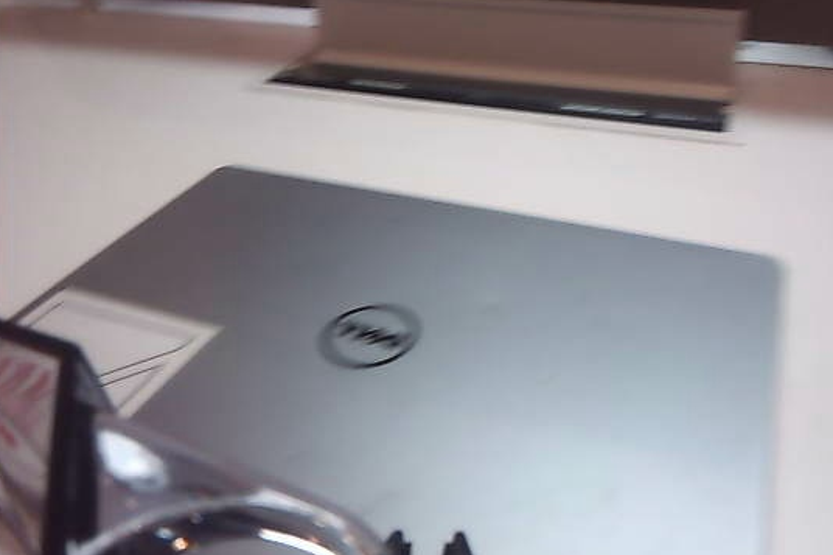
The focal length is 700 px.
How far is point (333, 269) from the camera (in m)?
0.34
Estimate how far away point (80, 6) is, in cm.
80.2
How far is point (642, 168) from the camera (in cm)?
45.3
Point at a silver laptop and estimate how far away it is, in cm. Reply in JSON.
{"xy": [536, 386], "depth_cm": 27.4}
